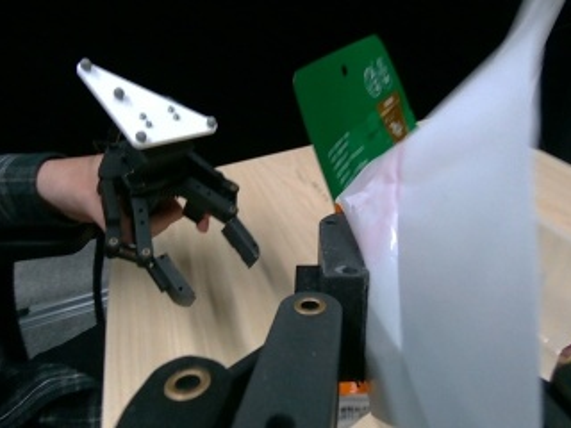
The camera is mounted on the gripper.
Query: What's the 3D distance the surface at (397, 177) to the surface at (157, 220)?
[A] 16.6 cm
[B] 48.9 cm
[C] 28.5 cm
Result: C
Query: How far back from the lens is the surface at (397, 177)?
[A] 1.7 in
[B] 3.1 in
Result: B
